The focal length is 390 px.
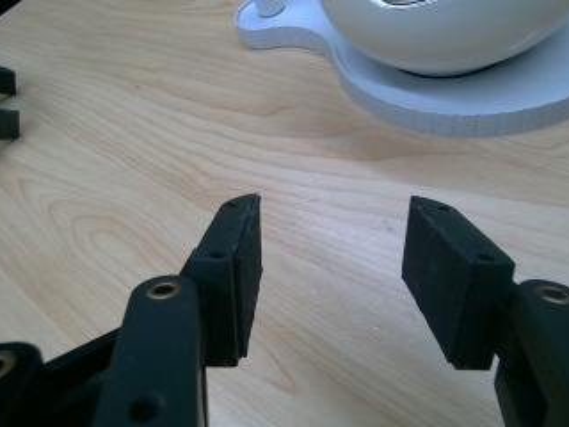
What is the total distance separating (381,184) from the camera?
0.191 metres

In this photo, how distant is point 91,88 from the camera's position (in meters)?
0.331

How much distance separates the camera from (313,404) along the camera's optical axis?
0.476 feet

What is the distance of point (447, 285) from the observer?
8.0 cm

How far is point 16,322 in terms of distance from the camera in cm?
21.0

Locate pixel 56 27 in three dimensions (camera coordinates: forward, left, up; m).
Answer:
(0.428, 0.247, 0.202)

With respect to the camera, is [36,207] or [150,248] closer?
[150,248]

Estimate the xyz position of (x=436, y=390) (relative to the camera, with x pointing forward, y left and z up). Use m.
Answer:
(0.136, -0.055, -0.064)

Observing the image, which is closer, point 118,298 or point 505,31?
point 505,31

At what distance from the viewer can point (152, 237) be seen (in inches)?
8.47

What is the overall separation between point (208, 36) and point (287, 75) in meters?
0.104

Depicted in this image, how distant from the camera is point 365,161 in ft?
0.661

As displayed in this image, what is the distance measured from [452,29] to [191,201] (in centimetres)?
15.5

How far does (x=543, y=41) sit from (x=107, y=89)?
30.7 cm

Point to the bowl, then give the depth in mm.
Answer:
[450,31], 150 mm

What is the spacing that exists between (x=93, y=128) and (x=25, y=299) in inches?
5.29

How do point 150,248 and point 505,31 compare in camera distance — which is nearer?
point 505,31

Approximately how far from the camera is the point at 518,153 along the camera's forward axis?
178mm
